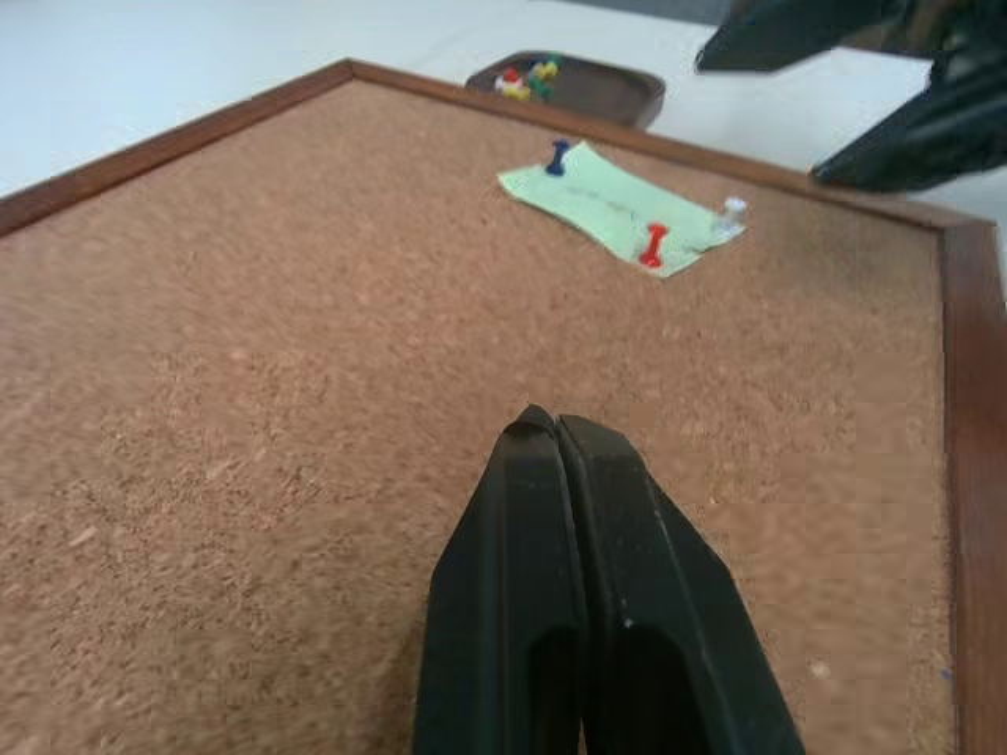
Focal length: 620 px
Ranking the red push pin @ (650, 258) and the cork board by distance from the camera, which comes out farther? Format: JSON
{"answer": "red push pin"}
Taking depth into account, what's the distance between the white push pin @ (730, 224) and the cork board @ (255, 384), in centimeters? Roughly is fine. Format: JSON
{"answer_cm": 16}
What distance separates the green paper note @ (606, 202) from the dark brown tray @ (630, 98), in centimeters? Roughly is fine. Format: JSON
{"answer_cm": 12}
